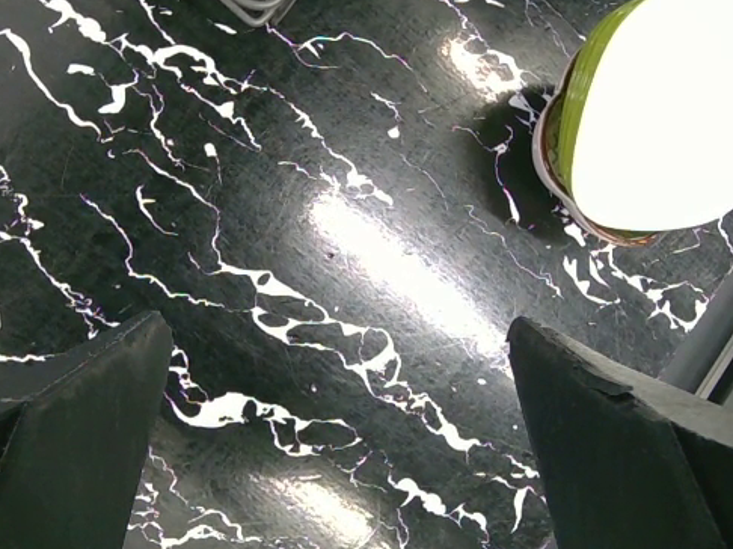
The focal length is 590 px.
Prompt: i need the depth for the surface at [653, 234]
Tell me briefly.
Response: Seen from the camera, the surface at [653, 234] lies at a depth of 27.7 centimeters.

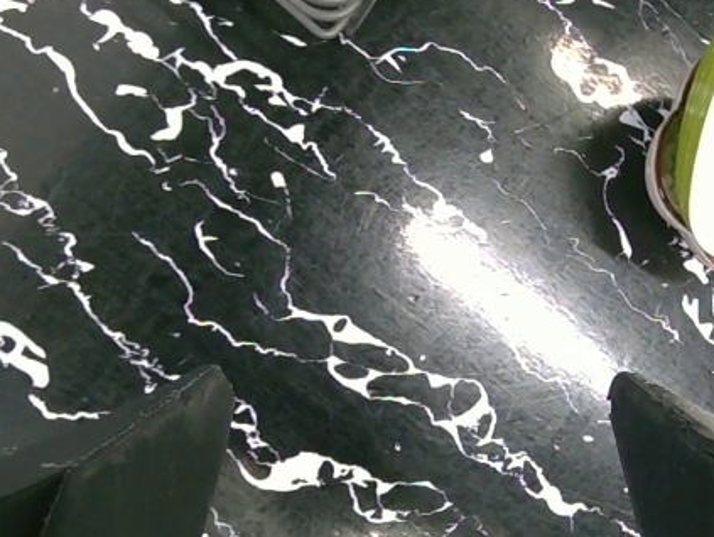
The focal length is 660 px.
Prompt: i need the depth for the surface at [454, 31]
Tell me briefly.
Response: Seen from the camera, the surface at [454, 31] lies at a depth of 29.1 centimeters.

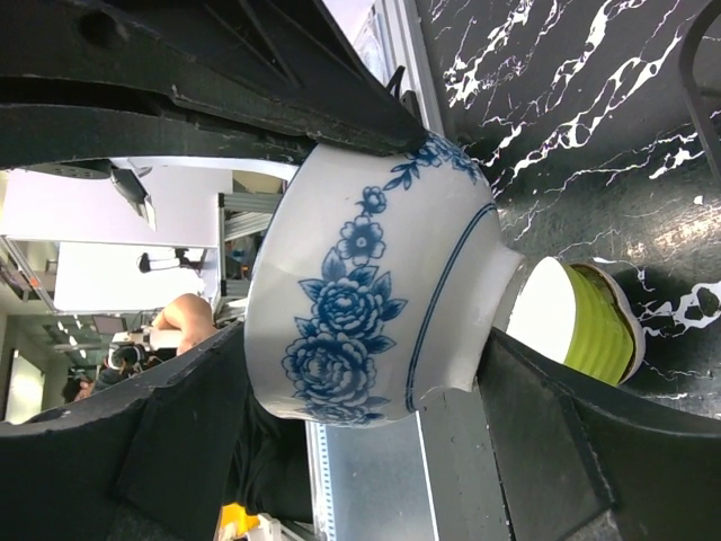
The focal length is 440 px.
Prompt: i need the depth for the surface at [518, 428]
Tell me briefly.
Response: Seen from the camera, the surface at [518, 428] lies at a depth of 10.5 centimeters.

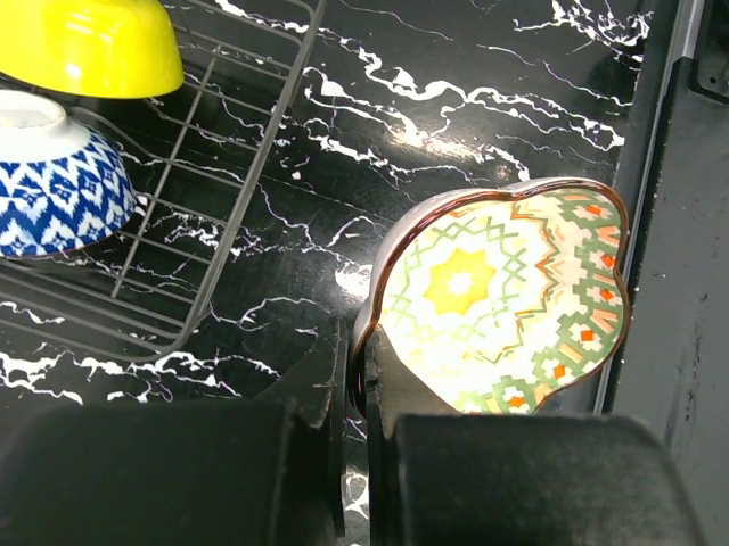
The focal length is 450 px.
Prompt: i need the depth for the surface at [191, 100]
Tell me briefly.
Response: Seen from the camera, the surface at [191, 100] lies at a depth of 35.0 centimeters.

